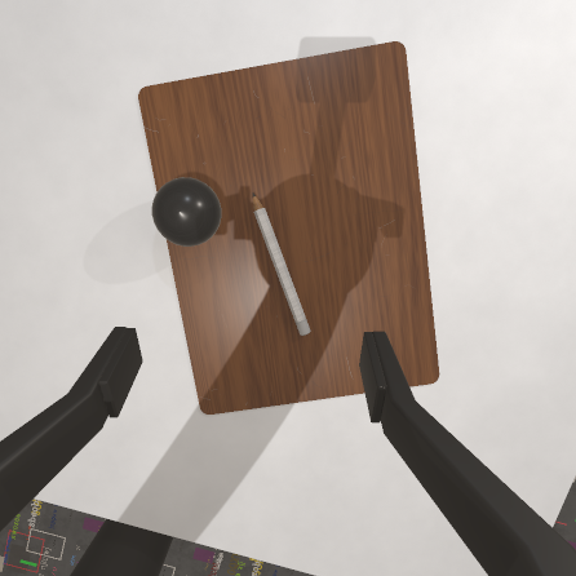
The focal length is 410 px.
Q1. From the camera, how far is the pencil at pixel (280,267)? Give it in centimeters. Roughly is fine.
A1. ~37 centimeters

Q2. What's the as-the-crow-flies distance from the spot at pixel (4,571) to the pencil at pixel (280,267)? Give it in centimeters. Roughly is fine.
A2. ~147 centimeters

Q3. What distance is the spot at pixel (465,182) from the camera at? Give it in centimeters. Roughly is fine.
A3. ~37 centimeters

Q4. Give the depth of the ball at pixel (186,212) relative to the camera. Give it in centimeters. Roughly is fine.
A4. ~32 centimeters

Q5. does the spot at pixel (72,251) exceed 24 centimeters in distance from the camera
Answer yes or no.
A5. yes

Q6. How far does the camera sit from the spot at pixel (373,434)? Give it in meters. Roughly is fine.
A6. ~0.41 meters

